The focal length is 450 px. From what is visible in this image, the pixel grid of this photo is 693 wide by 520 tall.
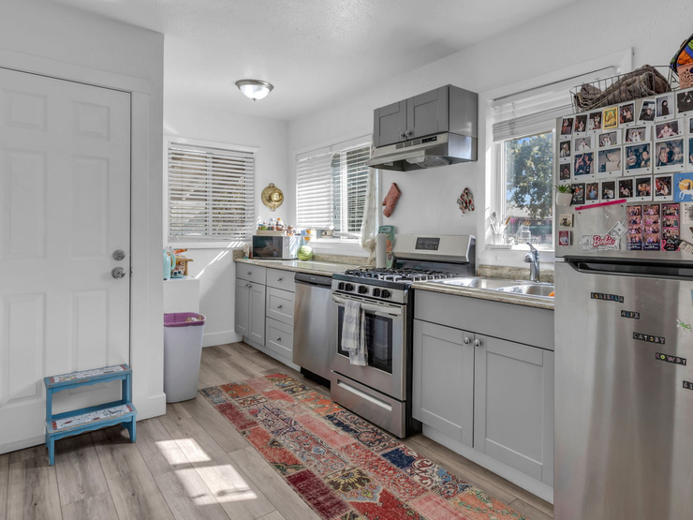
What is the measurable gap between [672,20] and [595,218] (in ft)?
4.33

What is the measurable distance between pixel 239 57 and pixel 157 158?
107 cm

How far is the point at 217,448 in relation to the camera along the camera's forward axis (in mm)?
2747

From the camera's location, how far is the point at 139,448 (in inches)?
110

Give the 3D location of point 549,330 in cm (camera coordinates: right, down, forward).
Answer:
(92, 32, 200)

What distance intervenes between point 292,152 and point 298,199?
0.57 metres

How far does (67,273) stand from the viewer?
290cm

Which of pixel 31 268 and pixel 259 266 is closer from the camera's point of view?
pixel 31 268

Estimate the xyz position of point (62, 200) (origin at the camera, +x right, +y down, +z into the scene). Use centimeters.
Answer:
(-170, -37, 285)

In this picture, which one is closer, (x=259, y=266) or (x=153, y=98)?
(x=153, y=98)

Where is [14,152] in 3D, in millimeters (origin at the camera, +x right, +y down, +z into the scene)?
(-1881, -622, 2710)

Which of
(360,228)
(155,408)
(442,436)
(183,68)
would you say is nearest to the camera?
(442,436)

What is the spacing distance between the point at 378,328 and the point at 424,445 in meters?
0.74

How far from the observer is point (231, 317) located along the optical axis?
5.17 metres

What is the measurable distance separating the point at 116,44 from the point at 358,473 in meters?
3.01

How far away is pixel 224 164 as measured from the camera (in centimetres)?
510

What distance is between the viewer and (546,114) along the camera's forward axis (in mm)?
2675

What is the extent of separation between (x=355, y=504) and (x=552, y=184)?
210cm

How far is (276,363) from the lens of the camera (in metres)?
4.43

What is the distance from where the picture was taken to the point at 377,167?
12.0 ft

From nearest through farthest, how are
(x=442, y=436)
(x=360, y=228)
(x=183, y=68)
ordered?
1. (x=442, y=436)
2. (x=183, y=68)
3. (x=360, y=228)

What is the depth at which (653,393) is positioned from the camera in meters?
1.46

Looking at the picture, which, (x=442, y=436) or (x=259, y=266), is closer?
(x=442, y=436)
